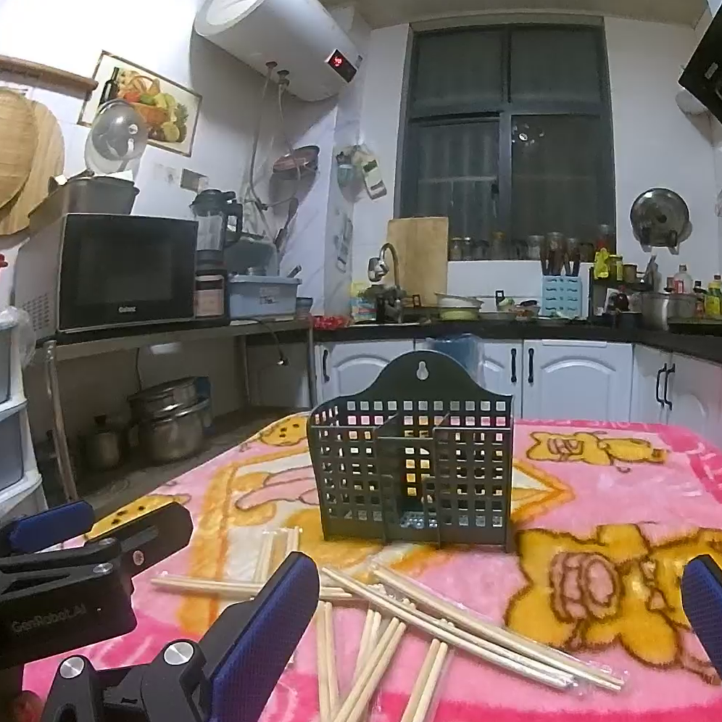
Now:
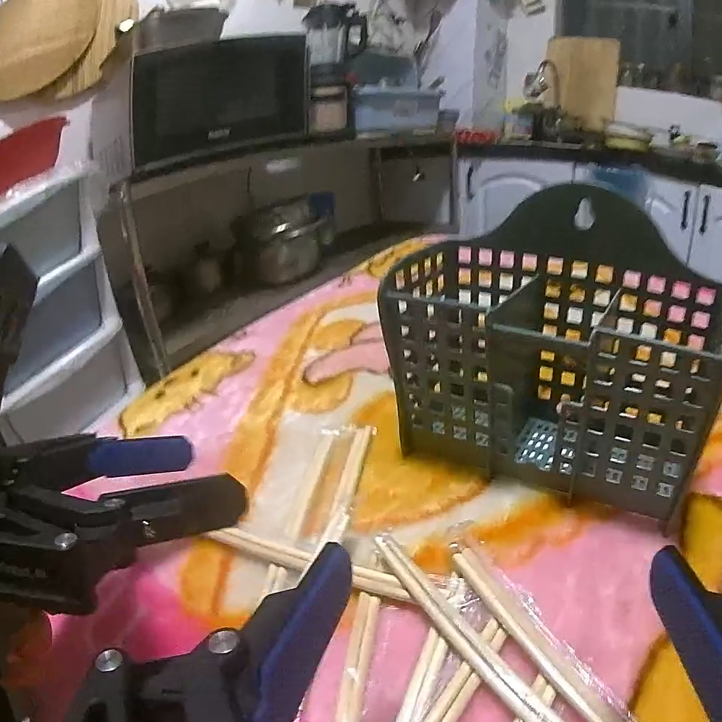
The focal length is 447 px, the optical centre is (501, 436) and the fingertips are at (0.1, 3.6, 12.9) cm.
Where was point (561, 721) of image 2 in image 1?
[465, 634]
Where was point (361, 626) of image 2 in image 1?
[322, 618]
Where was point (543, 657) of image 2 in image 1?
[444, 608]
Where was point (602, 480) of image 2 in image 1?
[457, 525]
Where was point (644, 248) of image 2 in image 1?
[461, 385]
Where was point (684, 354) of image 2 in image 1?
[490, 432]
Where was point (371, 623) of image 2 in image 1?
[328, 615]
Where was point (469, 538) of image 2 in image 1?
[380, 570]
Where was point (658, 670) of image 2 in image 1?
[517, 609]
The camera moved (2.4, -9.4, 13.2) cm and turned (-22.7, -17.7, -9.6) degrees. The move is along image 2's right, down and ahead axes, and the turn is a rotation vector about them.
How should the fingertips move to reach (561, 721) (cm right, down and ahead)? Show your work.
In image 1: (465, 634)
Lens distortion: too large to triangulate
Estimated depth ≈ 14.3 cm
Right of the camera ≈ 2.3 cm
Down from the camera ≈ 10.8 cm
From the fingertips = (right, down, depth) - fingertips = (2.3, 10.8, 14.3) - (0.1, 3.6, 12.9) = (2.2, 7.2, 1.4) cm
Would closing now pinch that exact spot? no
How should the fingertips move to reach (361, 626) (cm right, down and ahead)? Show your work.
In image 1: (322, 618)
Lens distortion: large, but it has little effect on this depth
Corrected for the turn = (322, 618) rotated by (22.7, 17.7, 9.6) degrees = (466, 409)
Shift in y = 409 - 626 = -217 px
Pixels from centre = 409 - 436 = -27 px
Depth = (focal length * move down - pixels from centre * move ahead) / shift = (447 * (-9.4) - (-27) * 13.2) / (-217) = (-4201.8 - (-356.4)) / (-217) = -3845.4 / (-217) = 17.7 cm
Right of the camera ≈ -6.2 cm
Down from the camera ≈ 8.4 cm
From the fingertips = (right, down, depth) - fingertips = (-6.2, 8.4, 17.7) - (0.1, 3.6, 12.9) = (-6.3, 4.8, 4.8) cm
Would closing now pinch that exact spot? no
